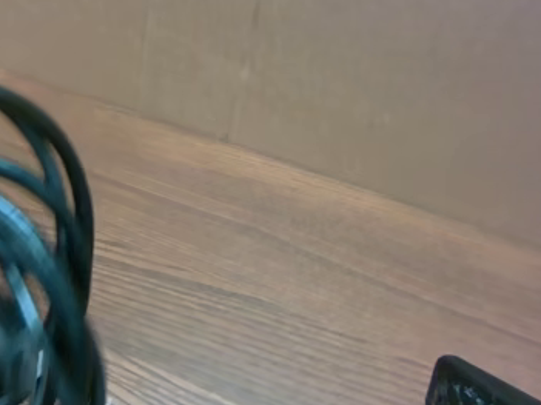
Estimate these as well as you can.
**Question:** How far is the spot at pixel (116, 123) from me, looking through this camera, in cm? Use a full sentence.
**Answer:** The spot at pixel (116, 123) appears at a camera distance of 70.1 centimeters.

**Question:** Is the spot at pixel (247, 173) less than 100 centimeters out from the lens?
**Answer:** yes

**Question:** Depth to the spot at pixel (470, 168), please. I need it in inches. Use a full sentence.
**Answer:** The estimated depth of the spot at pixel (470, 168) from the camera is 26.3 inches.

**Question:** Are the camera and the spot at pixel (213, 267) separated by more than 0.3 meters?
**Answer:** yes

